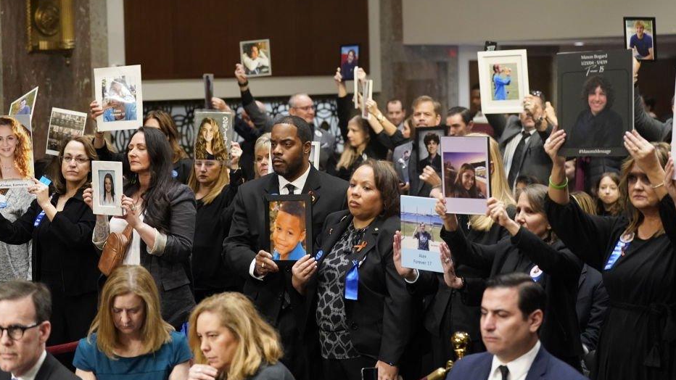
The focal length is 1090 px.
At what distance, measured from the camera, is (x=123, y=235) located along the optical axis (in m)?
5.96

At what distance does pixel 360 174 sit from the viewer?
5.45 meters

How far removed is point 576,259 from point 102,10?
712 centimetres

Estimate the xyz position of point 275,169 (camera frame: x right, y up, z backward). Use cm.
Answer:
(-34, 11, -589)

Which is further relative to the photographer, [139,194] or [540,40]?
[540,40]

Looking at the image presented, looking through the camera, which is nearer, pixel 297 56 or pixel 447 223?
pixel 447 223

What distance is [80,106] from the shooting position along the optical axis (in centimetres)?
1068

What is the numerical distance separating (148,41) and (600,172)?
5.08 metres

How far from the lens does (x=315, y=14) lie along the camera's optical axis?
42.1 feet

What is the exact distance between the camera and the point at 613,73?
461 centimetres

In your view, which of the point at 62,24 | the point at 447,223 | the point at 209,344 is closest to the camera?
the point at 209,344

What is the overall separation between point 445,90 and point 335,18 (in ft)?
5.78

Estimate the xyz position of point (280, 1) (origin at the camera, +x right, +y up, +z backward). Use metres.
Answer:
(-0.66, 2.16, -12.49)

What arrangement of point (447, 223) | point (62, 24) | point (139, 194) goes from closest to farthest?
point (447, 223), point (139, 194), point (62, 24)

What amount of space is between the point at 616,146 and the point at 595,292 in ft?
5.62

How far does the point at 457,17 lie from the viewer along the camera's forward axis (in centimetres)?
1271

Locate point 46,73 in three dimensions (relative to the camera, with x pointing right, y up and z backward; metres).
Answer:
(-2.84, 1.13, -10.61)

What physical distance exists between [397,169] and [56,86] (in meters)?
3.87

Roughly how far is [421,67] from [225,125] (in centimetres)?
672

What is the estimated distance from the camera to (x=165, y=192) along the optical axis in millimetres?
6050

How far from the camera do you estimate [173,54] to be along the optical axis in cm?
1161

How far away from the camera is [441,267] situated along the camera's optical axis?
17.0ft

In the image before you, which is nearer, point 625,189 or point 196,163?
point 625,189
